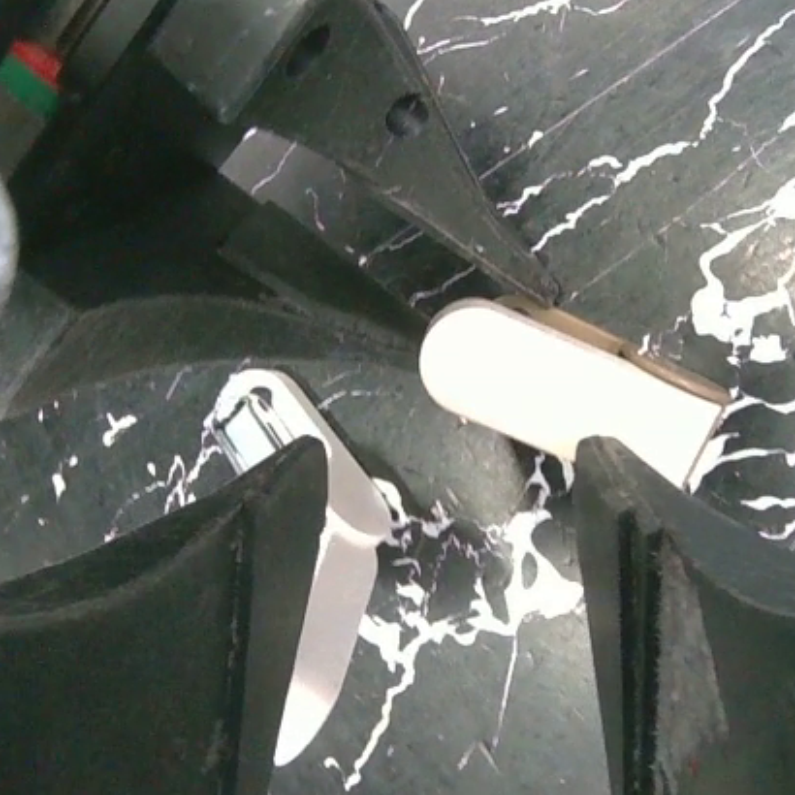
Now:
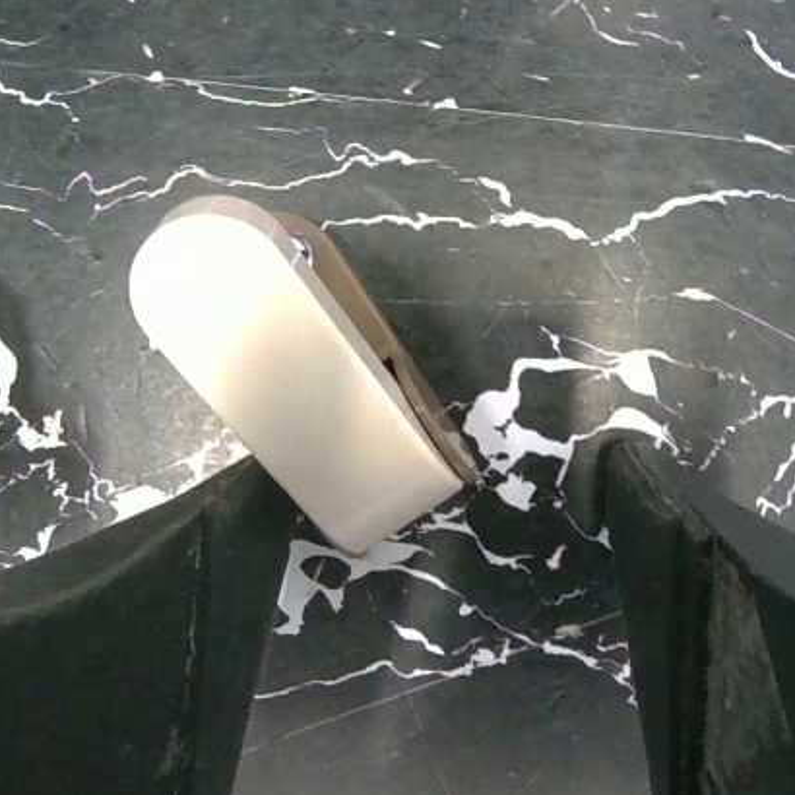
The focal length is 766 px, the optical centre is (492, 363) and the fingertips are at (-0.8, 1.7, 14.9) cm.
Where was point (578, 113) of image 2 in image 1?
[622, 71]
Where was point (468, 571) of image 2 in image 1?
[773, 429]
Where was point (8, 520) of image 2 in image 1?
[452, 590]
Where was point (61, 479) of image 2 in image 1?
[465, 544]
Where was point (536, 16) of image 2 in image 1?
[551, 39]
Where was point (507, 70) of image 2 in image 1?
[557, 85]
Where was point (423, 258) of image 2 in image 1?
[591, 241]
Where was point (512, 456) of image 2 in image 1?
[746, 327]
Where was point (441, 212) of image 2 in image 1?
[580, 204]
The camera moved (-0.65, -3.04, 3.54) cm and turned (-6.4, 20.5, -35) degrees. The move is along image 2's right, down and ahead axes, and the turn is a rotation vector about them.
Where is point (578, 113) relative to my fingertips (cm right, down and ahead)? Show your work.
Match in image 1: (622, 71)
Lens distortion: small
With the camera's turn undone = (622, 71) rotated by (6.4, -20.5, 35) degrees = (534, 35)
Disparity in y = 35 - 113 = -78 px
Pixels from centre = 35 - 363 = -328 px
Depth = (focal length * move down - pixels from centre * move ahead) / disparity = (766 * (-3.04) - (-328) * 3.54) / (-78) = (-2328.64 - (-1161.12)) / (-78) = -1167.52 / (-78) = 15.0 cm
Right of the camera = (x - centre x) * depth / focal length = (578 - 492) * 15.0 / 766 = 1.7 cm
Down from the camera = (y - centre y) * depth / focal length = (113 - 363) * 15.0 / 766 = -4.9 cm
Offset = (right, down, depth) - fingertips = (1.7, -4.9, 15.0) - (-0.8, 1.7, 14.9) = (2.5, -6.6, 0.1) cm
Would closing now pinch that exact spot? no
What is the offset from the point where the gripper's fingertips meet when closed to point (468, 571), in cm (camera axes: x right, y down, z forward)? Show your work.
Match in image 1: (773, 429)
Lens distortion: small
With the camera's turn undone = (773, 429) rotated by (6.4, -20.5, 35) degrees = (444, 407)
Disparity in y = 407 - 571 = -164 px
Pixels from centre = 407 - 363 = 44 px
Depth = (focal length * move down - pixels from centre * move ahead) / disparity = (766 * (-3.04) - 44 * 3.54) / (-164) = (-2328.64 - 155.76) / (-164) = -2484.4 / (-164) = 15.1 cm
Right of the camera = (x - centre x) * depth / focal length = (468 - 492) * 15.1 / 766 = -0.5 cm
Down from the camera = (y - centre y) * depth / focal length = (571 - 363) * 15.1 / 766 = 4.1 cm
Offset = (right, down, depth) - fingertips = (-0.5, 4.1, 15.1) - (-0.8, 1.7, 14.9) = (0.3, 2.4, 0.2) cm
Would closing now pinch that exact spot? maybe
